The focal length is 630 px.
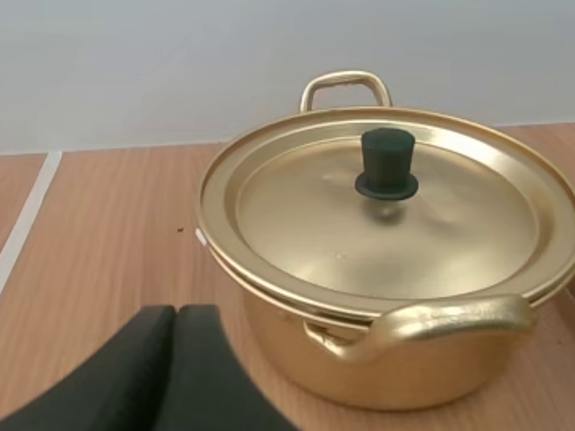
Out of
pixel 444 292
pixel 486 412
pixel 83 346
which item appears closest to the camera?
pixel 444 292

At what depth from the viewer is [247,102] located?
47.7cm

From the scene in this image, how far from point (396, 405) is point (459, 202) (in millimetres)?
92

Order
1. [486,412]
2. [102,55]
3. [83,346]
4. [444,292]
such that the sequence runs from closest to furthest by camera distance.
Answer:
[444,292] < [486,412] < [83,346] < [102,55]

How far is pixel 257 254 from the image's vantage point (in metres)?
0.259

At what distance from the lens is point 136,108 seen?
47.5 cm

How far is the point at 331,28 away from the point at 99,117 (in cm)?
18.8

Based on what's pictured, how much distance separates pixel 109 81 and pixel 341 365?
12.06 inches

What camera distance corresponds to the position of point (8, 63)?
44.8 cm

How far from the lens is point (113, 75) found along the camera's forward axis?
1.507 ft

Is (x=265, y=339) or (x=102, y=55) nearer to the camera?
(x=265, y=339)

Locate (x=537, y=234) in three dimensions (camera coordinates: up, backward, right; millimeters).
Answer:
(-8, -271, 105)

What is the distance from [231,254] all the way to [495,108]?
0.317 meters

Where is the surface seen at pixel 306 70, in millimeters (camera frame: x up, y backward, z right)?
(108, -467, 13)

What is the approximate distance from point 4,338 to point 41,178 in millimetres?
169

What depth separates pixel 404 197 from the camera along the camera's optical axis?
276mm

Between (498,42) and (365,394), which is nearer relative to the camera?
(365,394)

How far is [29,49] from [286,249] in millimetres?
294

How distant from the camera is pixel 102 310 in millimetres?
334

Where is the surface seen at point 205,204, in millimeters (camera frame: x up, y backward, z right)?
(5, -283, -37)

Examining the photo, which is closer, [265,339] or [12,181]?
[265,339]

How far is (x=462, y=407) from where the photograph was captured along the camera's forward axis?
11.05 inches

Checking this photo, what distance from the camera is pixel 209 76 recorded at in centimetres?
46.5
